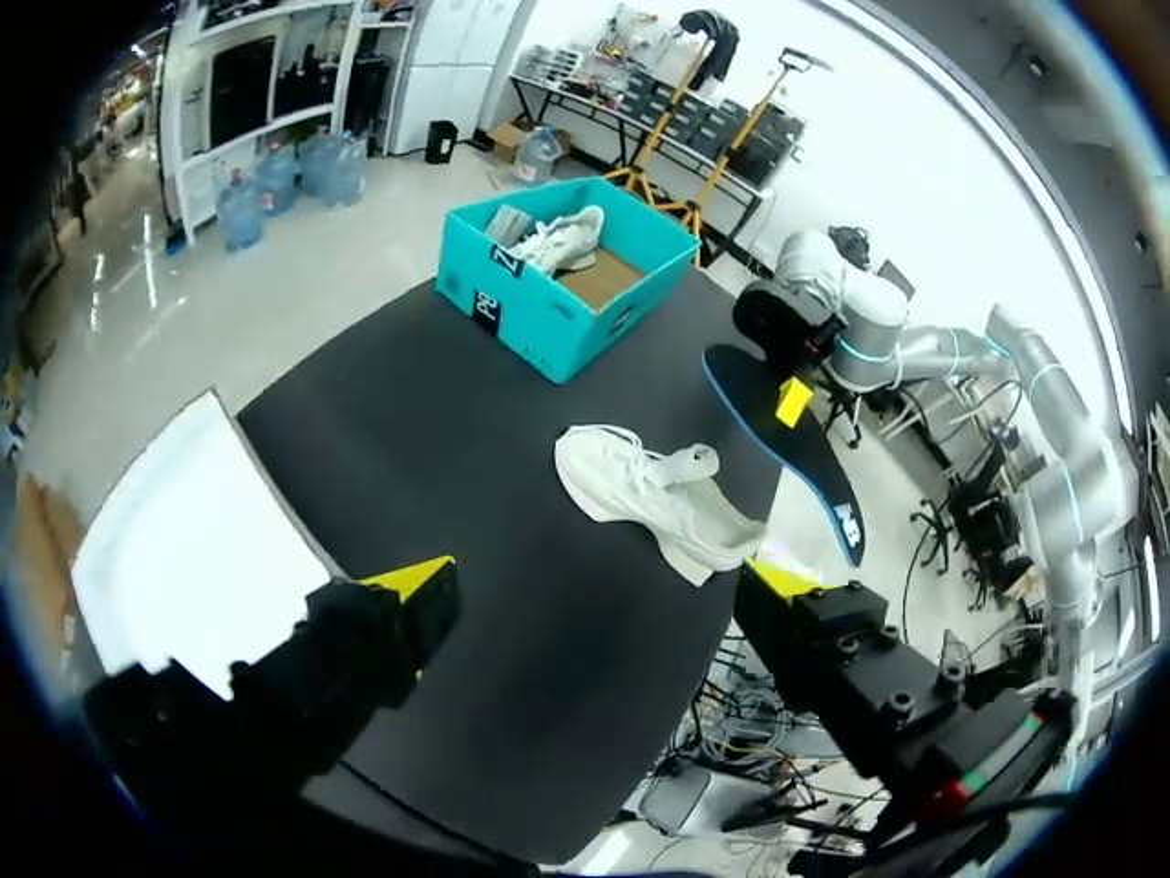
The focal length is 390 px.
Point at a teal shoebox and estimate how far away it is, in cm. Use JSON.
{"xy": [558, 328], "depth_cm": 49.6}
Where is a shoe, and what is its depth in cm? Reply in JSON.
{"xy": [562, 246], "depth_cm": 60.9}
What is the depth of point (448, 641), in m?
0.349
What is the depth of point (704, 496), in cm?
44.8
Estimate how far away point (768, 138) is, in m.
1.872
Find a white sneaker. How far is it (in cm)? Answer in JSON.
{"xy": [618, 483], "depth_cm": 44.1}
